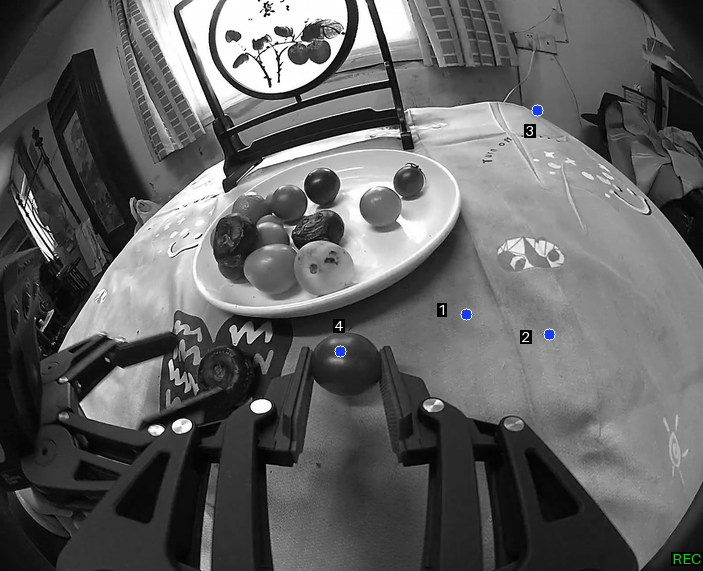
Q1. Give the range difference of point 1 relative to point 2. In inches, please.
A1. 1.4

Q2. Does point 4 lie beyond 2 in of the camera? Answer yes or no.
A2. Yes.

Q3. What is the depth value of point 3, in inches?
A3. 27.5

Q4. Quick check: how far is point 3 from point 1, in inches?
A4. 44.4

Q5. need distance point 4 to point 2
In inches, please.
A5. 4.6

